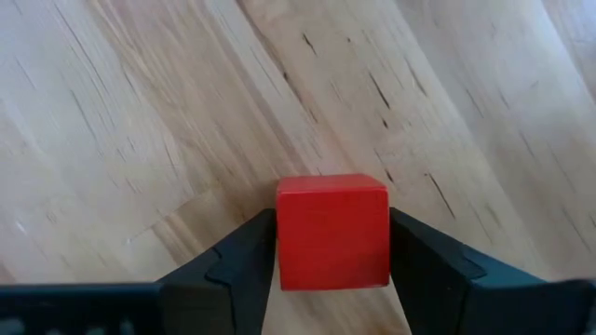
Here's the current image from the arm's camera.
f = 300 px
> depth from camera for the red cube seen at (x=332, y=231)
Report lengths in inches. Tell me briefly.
The distance from the camera to the red cube seen at (x=332, y=231) is 3.4 inches.
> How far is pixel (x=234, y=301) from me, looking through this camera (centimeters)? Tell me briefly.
The depth of pixel (x=234, y=301) is 6.3 centimeters.
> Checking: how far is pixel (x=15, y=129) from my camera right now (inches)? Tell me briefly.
The distance between the lens and pixel (x=15, y=129) is 4.3 inches.
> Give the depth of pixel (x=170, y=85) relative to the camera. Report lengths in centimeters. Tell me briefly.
Pixel (x=170, y=85) appears at a camera distance of 10.9 centimeters.
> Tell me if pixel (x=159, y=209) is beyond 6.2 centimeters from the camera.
Yes.
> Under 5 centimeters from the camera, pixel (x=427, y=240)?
No.
